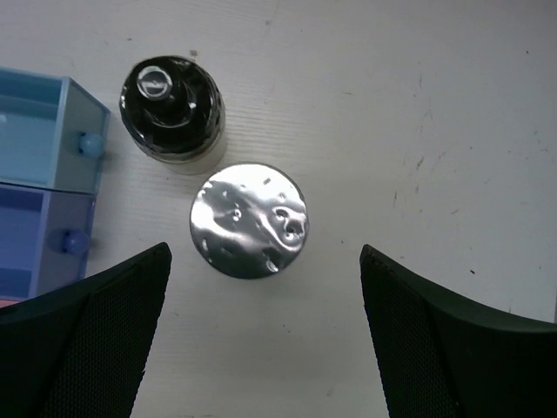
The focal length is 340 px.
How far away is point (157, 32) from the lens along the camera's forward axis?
0.30m

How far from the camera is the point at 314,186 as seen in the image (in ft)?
1.04

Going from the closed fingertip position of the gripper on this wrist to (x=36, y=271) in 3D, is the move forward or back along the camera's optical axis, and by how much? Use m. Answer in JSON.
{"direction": "forward", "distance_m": 0.069}

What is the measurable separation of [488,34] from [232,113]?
0.27 metres

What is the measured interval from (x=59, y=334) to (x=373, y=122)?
0.31 meters

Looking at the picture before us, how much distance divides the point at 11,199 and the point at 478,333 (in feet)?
1.12

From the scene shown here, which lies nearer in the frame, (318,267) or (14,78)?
(14,78)

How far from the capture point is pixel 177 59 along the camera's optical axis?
191 millimetres

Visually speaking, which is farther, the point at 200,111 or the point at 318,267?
the point at 318,267

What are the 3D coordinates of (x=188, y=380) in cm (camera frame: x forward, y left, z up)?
(30.6, 8.2, -15.1)

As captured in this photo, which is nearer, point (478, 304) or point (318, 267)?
point (478, 304)

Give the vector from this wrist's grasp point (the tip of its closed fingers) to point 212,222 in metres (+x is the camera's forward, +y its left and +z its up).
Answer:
(0.008, 0.024, 0.013)

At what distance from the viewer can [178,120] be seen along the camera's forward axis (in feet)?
0.62

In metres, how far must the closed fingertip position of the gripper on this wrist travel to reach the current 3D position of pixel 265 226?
0.01

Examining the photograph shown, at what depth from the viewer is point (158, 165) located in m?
0.30

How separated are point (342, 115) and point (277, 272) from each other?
208mm

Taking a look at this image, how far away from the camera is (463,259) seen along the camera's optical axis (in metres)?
0.34

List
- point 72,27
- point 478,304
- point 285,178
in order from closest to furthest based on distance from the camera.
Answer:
1. point 478,304
2. point 285,178
3. point 72,27

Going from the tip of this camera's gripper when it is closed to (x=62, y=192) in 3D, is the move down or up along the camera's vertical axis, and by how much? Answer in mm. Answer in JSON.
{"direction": "up", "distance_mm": 31}

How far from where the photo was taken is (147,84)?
16.3 cm

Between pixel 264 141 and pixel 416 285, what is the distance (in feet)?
0.77

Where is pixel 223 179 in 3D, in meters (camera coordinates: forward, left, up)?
(0.158, 0.026, 0.016)

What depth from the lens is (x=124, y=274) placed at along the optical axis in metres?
0.11

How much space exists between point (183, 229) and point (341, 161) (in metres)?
0.16

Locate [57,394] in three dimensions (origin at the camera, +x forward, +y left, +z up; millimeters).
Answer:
(75, 49, -40)

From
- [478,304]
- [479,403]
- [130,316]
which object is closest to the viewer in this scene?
[479,403]

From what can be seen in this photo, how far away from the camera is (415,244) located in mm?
331
